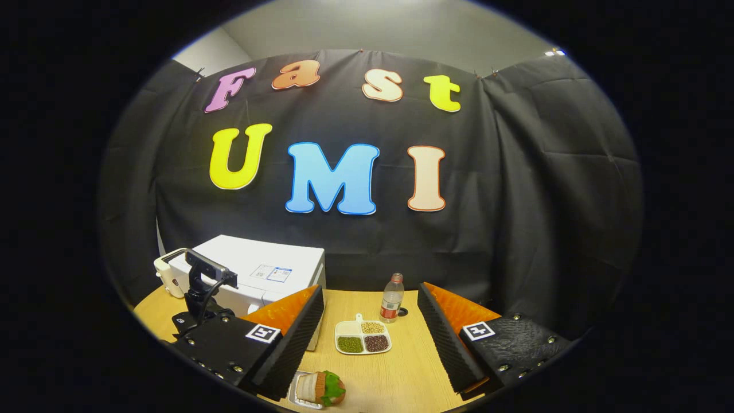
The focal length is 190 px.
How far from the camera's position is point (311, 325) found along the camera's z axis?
0.101m

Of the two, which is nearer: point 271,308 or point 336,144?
point 271,308

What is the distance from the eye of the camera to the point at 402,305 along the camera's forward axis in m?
0.589

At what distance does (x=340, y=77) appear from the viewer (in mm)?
613

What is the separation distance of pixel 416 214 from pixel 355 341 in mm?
567

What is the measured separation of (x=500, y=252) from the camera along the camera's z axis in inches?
25.56

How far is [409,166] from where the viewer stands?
2.302ft

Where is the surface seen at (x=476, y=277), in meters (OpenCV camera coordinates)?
(0.528, 0.375, 0.725)

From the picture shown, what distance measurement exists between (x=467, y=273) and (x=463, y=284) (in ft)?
0.226

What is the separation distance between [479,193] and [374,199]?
1.567ft

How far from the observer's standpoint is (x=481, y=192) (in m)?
0.713

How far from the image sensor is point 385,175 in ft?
2.282

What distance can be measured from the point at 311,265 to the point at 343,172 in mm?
405

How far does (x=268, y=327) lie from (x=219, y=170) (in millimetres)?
826

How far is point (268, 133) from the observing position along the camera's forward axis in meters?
0.607

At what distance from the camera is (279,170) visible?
639 millimetres

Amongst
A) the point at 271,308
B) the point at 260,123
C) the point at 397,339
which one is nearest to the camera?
the point at 271,308

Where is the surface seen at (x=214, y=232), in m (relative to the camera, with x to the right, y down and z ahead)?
(-0.698, 0.115, 0.603)

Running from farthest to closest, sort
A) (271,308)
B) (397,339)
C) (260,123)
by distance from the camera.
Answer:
1. (260,123)
2. (397,339)
3. (271,308)

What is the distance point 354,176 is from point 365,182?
50mm

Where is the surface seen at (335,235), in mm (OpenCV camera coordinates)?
(-125, 111, 696)

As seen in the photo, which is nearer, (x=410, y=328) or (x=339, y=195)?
(x=410, y=328)

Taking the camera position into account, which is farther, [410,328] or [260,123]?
[260,123]
